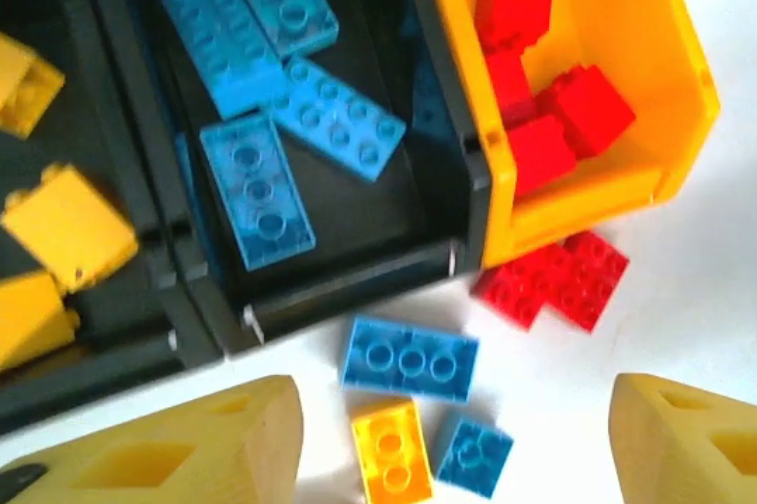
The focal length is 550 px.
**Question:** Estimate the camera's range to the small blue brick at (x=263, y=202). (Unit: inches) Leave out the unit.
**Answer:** 9.7

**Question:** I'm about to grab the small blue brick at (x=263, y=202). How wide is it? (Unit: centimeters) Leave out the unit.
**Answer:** 3.1

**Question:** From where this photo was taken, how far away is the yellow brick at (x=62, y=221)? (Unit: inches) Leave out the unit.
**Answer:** 8.5

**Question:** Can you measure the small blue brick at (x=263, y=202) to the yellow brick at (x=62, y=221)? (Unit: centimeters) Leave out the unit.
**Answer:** 7.6

